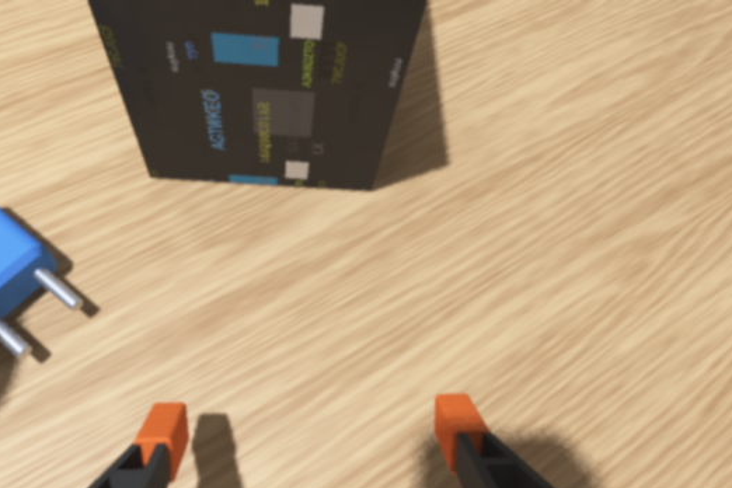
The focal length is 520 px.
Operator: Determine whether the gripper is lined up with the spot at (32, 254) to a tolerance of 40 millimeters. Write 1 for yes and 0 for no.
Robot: 0
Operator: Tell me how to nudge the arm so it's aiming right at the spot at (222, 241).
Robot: Left by 30 millimeters, up by 32 millimeters.
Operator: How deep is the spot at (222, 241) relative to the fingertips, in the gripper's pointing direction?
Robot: 60 millimeters.
